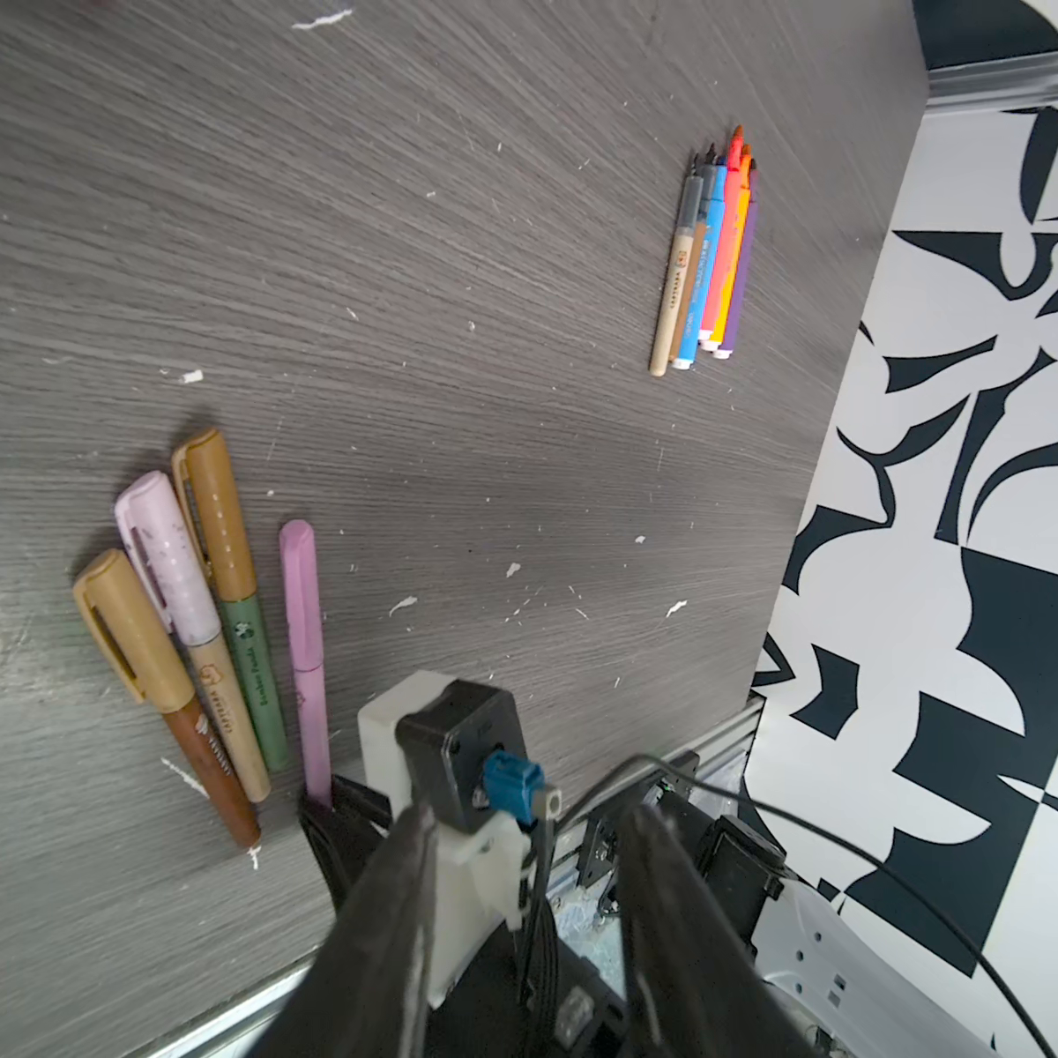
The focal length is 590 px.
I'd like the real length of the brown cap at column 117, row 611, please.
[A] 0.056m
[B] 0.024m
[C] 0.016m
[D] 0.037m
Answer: A
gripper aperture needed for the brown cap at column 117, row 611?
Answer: 0.021m.
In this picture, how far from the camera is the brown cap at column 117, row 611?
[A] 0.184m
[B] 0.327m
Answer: A
